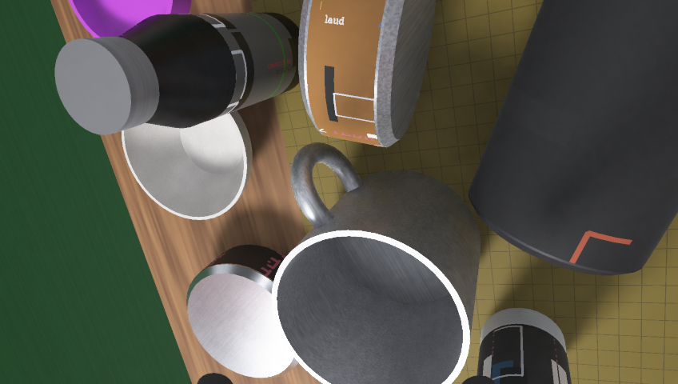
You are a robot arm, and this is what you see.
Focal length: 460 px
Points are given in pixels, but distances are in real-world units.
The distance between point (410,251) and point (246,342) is 0.159 metres.
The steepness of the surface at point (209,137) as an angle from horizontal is 0 degrees.
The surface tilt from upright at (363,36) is 81 degrees.
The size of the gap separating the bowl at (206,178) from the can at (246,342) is 0.030 metres.
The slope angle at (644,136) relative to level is 6 degrees.
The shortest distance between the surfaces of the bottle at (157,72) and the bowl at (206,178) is 0.005 metres.
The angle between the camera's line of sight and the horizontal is 61 degrees.
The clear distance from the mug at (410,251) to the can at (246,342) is 0.024 metres.
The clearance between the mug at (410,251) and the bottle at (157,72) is 0.031 metres.
